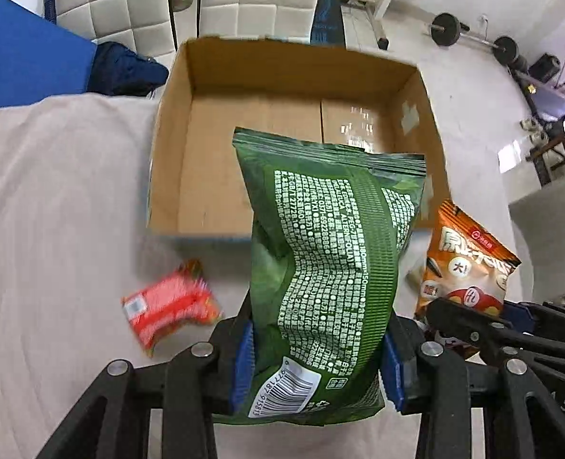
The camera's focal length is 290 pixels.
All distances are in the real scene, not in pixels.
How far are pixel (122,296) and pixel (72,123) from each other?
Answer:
28.1 centimeters
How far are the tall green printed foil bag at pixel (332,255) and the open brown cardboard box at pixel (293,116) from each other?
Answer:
35.8 centimeters
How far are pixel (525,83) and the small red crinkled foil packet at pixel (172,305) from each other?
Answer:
289.9 centimeters
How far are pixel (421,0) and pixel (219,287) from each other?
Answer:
239.4 centimeters
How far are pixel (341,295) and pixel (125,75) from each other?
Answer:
86.3 centimeters
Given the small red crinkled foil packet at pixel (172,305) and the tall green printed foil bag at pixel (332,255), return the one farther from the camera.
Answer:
the small red crinkled foil packet
